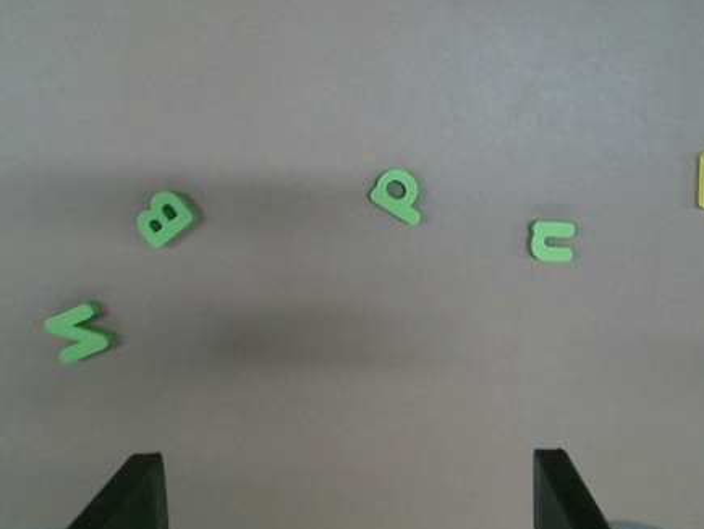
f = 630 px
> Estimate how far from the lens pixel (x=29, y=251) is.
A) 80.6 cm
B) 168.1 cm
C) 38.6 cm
C)
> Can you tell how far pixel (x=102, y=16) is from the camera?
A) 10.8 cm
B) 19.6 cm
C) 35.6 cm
C)
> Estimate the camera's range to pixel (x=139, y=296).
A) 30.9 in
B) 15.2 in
B)
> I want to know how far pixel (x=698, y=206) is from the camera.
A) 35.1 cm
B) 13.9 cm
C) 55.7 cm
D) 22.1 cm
A)
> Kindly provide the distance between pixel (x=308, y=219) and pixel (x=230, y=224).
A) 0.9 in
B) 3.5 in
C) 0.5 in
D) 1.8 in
D)
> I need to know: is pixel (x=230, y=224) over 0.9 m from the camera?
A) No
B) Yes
A)
